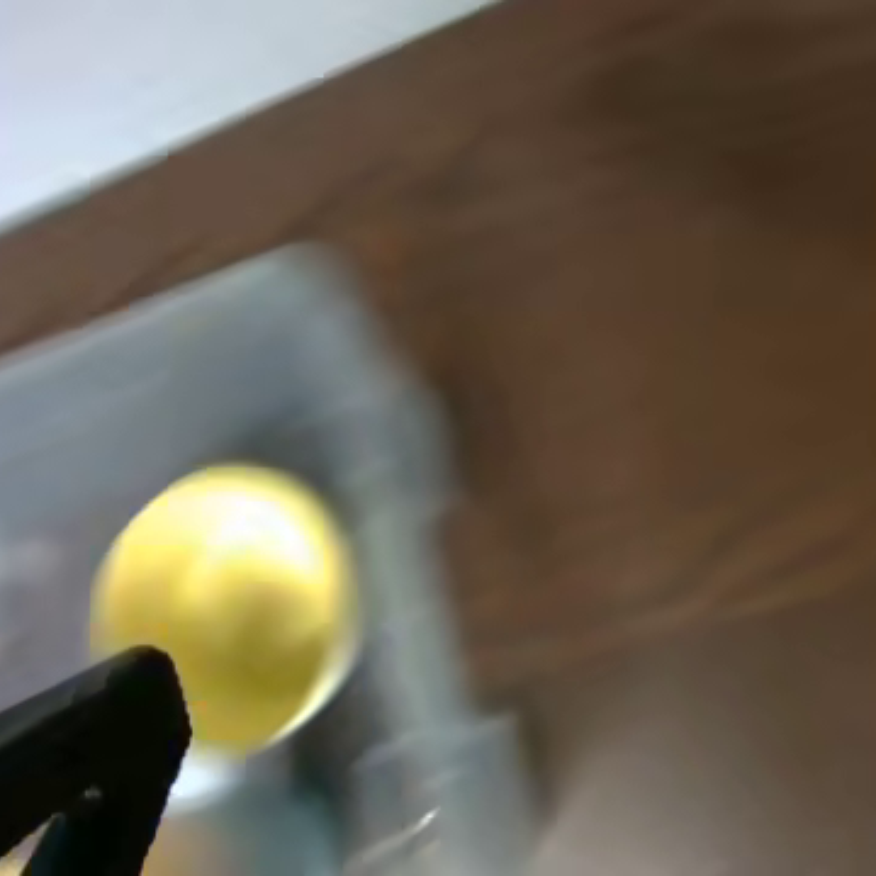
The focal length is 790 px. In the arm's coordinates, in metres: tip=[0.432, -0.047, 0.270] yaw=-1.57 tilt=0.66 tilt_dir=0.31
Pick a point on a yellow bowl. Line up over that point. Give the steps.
Yellow bowl: pixel (225, 575)
Where the gripper would land: (694, 626)
Offset right in the image ≈ -0.221 m
Offset up in the image ≈ 0.022 m
Image right, in the arm's axes = (cos(yaw), sin(yaw)) = (cos(-1.57), sin(-1.57)) = (0.001, -1.000)
Image up, in the arm's axes = (-sin(yaw), cos(yaw)) = (1.000, 0.001)
Move = offset right * image right + offset up * image up = -0.221 * (0.001, -1.000) + 0.022 * (1.000, 0.001) = (0.022, 0.221) m
New position = tip + move = (0.432, -0.047) + (0.022, 0.221) = (0.454, 0.174) m
Length of the move = sqrt(0.022^2 + 0.221^2) = 0.222 m
Already lined up (within 0.02 m)? 0.222 >= 0.02, so no
